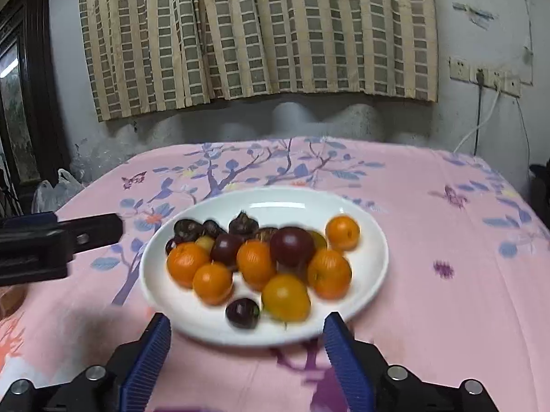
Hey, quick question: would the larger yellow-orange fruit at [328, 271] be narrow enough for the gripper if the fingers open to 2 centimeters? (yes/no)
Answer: No
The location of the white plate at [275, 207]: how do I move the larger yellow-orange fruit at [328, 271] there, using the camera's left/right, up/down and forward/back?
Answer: 3.0 centimeters to the left, 7.2 centimeters up, 15.0 centimeters forward
